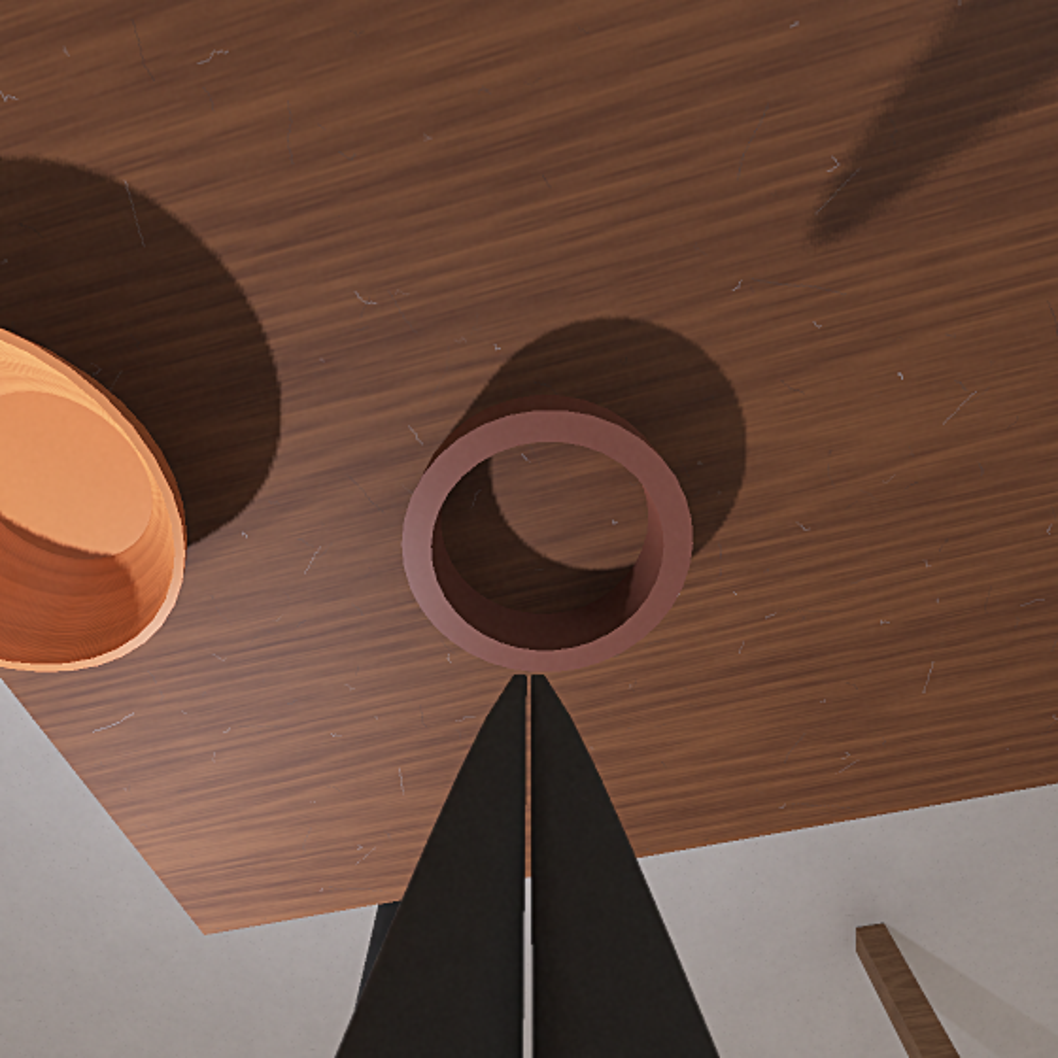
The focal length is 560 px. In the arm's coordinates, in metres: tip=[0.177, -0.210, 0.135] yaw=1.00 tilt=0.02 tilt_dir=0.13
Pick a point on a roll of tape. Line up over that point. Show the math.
Roll of tape: pixel (558, 630)
Spot straight below the gripper: (525, 522)
Gap right in the image: about 0.012 m
Gap up in the image: about -0.039 m
Image right, in the arm's axes = (cos(yaw), sin(yaw)) = (cos(1.00), sin(1.00)) = (0.540, 0.841)
Image up, in the arm's axes = (-sin(yaw), cos(yaw)) = (-0.841, 0.540)
Move = gap right * image right + gap up * image up = 0.012 * (0.540, 0.841) + (-0.039) * (-0.841, 0.540) = (0.039, -0.011) m
New position = tip + move = (0.177, -0.210) + (0.039, -0.011) = (0.216, -0.221) m
Length of the move = sqrt(0.039^2 + (-0.011)^2) = 0.041 m
Lined up already (within 0.02 m)? 0.041 >= 0.02, so no
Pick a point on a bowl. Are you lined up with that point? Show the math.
Bowl: pixel (80, 518)
Spot straight below the gripper: (525, 522)
Gap right in the image: about -0.157 m
Gap up in the image: about 0.004 m
Image right, in the arm's axes = (cos(yaw), sin(yaw)) = (cos(1.00), sin(1.00)) = (0.540, 0.841)
Image up, in the arm's axes = (-sin(yaw), cos(yaw)) = (-0.841, 0.540)
Move = gap right * image right + gap up * image up = -0.157 * (0.540, 0.841) + 0.004 * (-0.841, 0.540) = (-0.088, -0.130) m
New position = tip + move = (0.177, -0.210) + (-0.088, -0.130) = (0.089, -0.340) m
Length of the move = sqrt((-0.088)^2 + (-0.130)^2) = 0.157 m
Lined up (within 0.02 m)? 0.157 >= 0.02, so no
